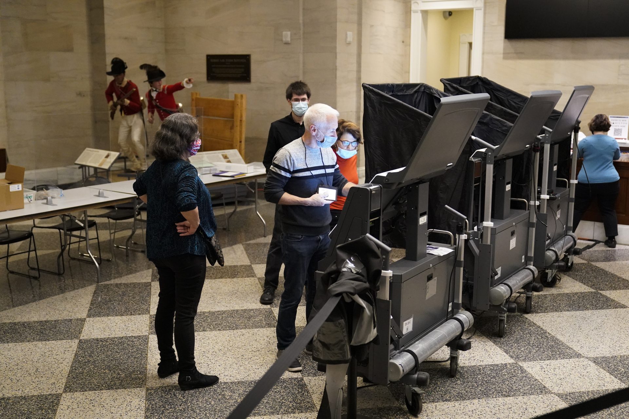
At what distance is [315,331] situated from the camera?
2.48 m

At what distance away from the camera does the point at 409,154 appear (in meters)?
4.29

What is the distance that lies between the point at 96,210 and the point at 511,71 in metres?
6.25

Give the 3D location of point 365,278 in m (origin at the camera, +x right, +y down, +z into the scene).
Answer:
(0.22, 0.30, 2.82)

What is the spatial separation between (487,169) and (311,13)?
6154mm

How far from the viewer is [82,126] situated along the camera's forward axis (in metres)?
7.10

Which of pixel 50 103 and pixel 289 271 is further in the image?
pixel 50 103

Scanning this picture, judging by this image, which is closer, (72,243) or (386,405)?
(386,405)

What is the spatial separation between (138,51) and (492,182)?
8016 millimetres

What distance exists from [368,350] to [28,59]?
8.95m

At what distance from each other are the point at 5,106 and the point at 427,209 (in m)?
8.27

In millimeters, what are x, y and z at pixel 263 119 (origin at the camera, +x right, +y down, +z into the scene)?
(-814, -1427, 10289)

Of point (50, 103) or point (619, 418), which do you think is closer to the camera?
point (619, 418)

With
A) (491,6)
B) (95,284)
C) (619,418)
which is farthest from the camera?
(491,6)

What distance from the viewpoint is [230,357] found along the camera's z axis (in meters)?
4.13

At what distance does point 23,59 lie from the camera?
9922 millimetres

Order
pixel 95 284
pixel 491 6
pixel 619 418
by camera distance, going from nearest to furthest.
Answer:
1. pixel 619 418
2. pixel 95 284
3. pixel 491 6

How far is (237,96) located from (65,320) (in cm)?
458

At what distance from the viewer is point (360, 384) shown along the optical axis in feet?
12.3

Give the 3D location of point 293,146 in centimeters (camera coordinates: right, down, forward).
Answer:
(-12, -36, 375)

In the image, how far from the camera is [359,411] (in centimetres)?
342

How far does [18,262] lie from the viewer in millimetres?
6270

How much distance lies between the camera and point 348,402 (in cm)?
297
